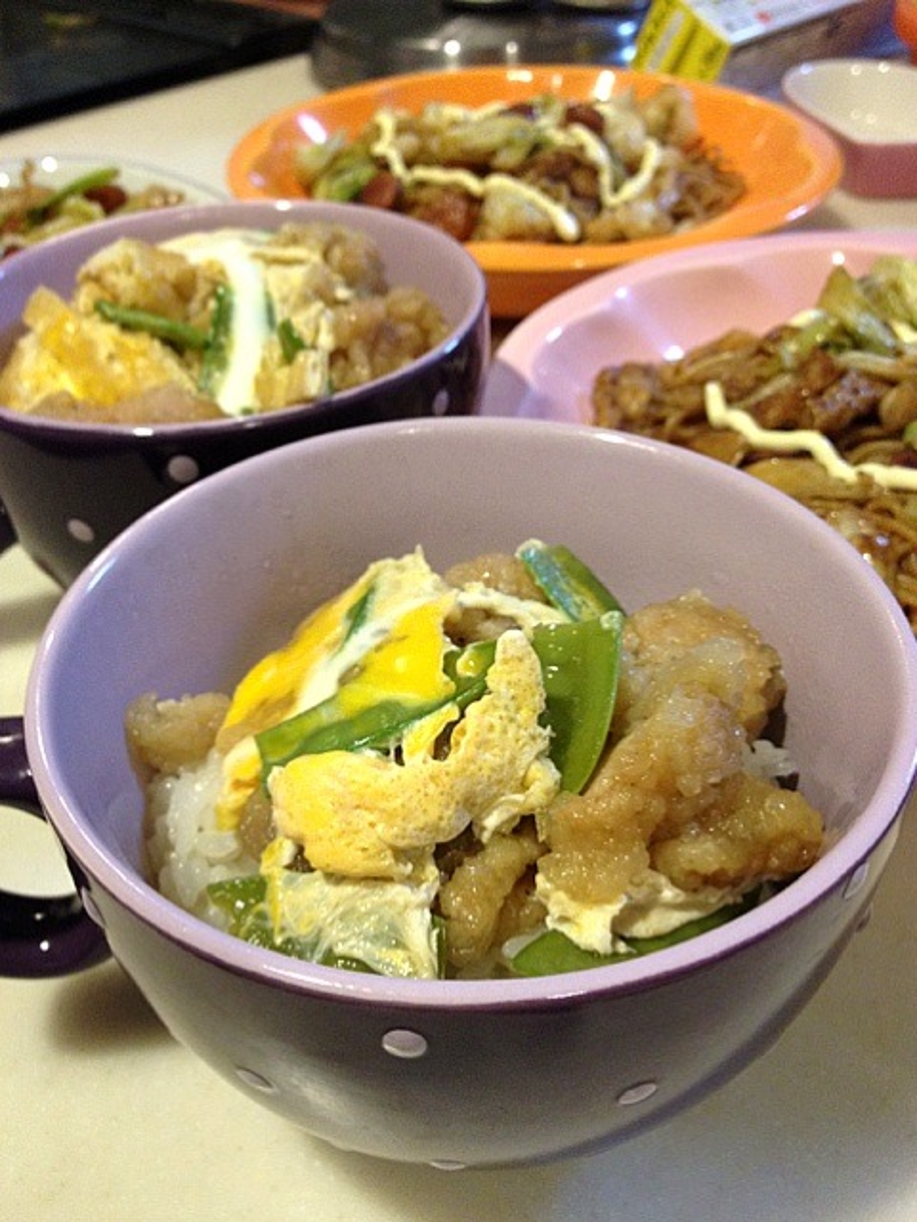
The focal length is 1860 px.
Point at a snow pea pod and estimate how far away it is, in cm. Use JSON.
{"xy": [579, 959], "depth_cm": 27.4}
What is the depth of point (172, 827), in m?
0.31
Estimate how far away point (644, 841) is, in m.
0.28
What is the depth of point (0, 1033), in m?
0.33
